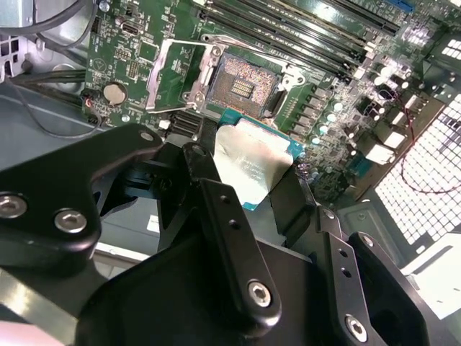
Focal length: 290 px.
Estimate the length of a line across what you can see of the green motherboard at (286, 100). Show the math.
Real span: about 29.9 cm
Opposite edges: (94, 100), (399, 100)
Apparent span = 399 - 94 = 305 px
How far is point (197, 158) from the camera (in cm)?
10.7
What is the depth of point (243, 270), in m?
0.065
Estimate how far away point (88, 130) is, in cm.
28.4
